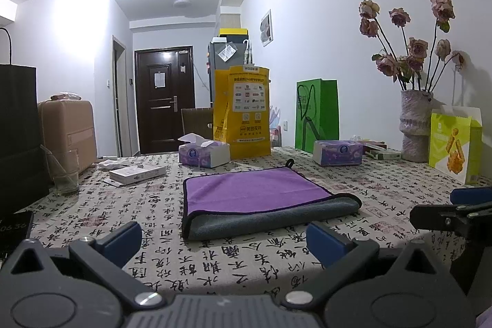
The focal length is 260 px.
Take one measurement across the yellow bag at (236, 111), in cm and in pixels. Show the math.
True span ≈ 19.3 cm
Edge pixels: (213, 112), (268, 111)
Span in the image = √((268 − 213)² + (112 − 111)²) = 55 px
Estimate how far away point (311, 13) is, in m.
1.523
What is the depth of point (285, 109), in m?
2.294
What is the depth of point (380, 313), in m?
0.046
